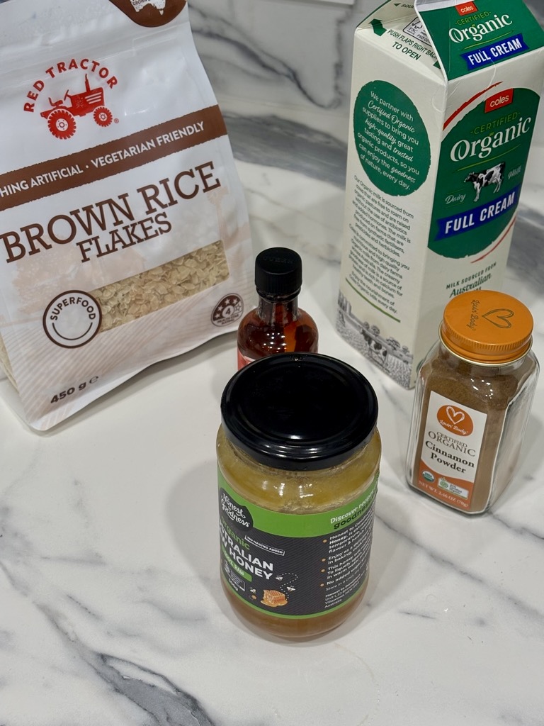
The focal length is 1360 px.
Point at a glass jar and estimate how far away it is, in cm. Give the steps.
Pixel: (297, 492)
Edge pixels: (293, 636), (302, 355)
Apparent size = √((302 − 293)² + (636 − 355)²) = 281 px
Physical size ≈ 13.7 cm
Depth = focal length × physical size ÷ apparent size = 1360 × 13.7 ÷ 281 = 66.3 cm
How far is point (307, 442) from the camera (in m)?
0.633
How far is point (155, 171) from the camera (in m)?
0.812
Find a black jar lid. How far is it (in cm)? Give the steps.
Pixel: (298, 411)
Edge pixels: (221, 410), (376, 412)
Apparent size = √((376 − 221)² + (412 − 410)²) = 155 px
Physical size ≈ 7.5 cm
Depth = focal length × physical size ÷ apparent size = 1360 × 7.5 ÷ 155 = 65.8 cm
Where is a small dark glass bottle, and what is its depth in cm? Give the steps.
Pixel: (275, 309)
Edge pixels: (271, 354), (282, 247)
Apparent size = √((282 − 271)² + (354 − 247)²) = 108 px
Physical size ≈ 6.3 cm
Depth = focal length × physical size ÷ apparent size = 1360 × 6.3 ÷ 108 = 79.3 cm
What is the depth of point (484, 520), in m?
0.775
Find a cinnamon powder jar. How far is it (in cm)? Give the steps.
Pixel: (474, 401)
Edge pixels: (452, 506), (495, 293)
Apparent size = √((495 − 452)² + (506 − 293)²) = 217 px
Physical size ≈ 11.8 cm
Depth = focal length × physical size ÷ apparent size = 1360 × 11.8 ÷ 217 = 74.0 cm
